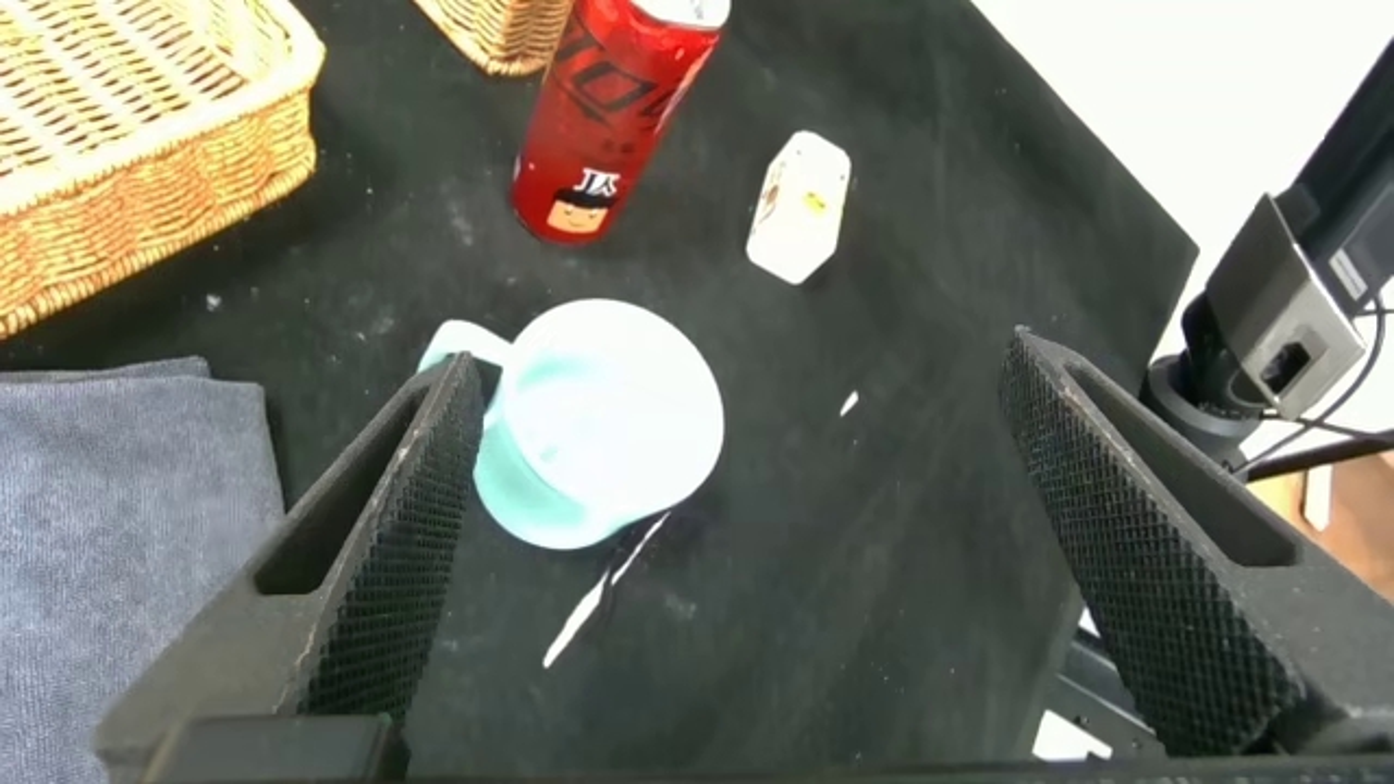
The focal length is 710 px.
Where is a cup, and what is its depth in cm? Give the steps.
Pixel: (600, 425)
Edges: (540, 316), (636, 521)
Size in the image = sqrt((636 - 540)**2 + (521 - 316)**2) = 226 px
Actual size ~ 7.6 cm
Distance = focal length * actual size / size in the image = 710 * 7.6 / 226 = 23.9 cm
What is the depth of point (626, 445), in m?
0.24
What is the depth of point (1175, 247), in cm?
68.9
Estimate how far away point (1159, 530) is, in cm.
8.3
